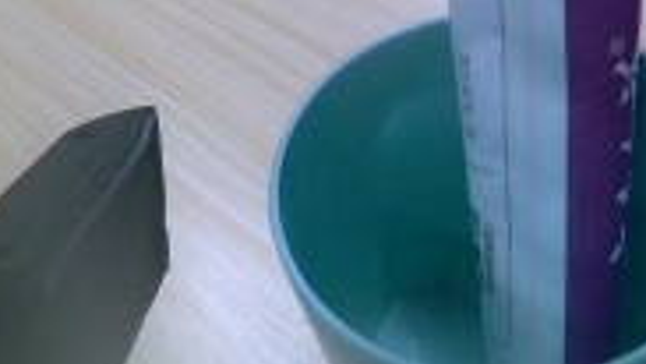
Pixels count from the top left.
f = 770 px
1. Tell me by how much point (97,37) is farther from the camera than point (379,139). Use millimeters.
159 mm
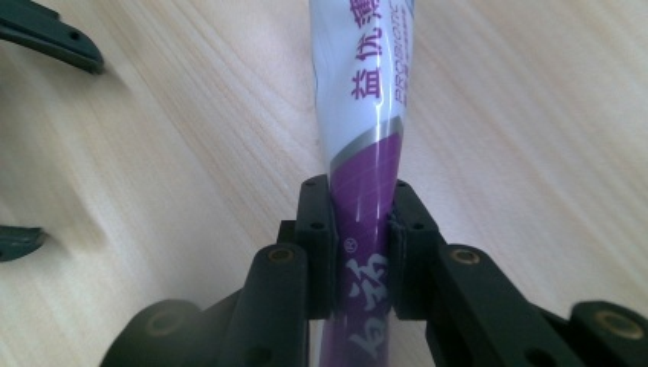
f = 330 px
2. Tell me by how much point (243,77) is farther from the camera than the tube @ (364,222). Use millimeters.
55 mm
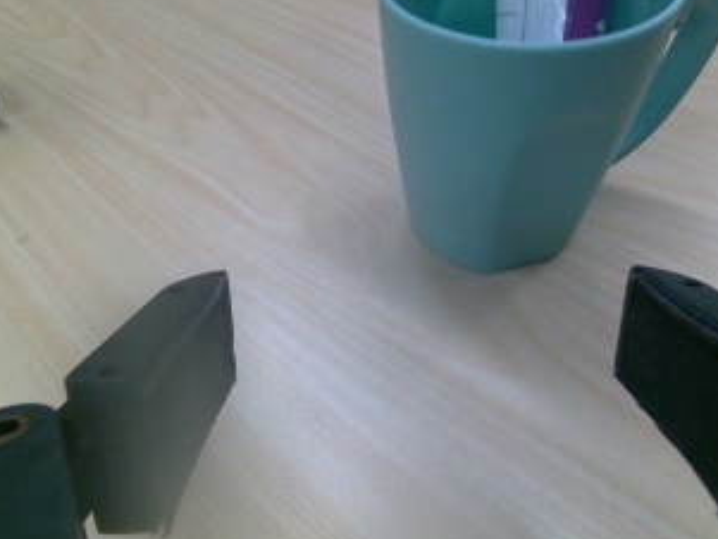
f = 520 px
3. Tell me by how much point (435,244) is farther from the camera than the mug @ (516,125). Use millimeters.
66 mm
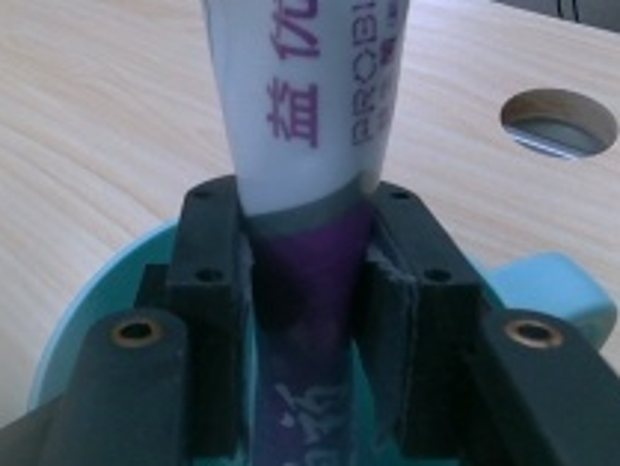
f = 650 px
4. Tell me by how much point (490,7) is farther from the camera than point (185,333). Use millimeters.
306 mm
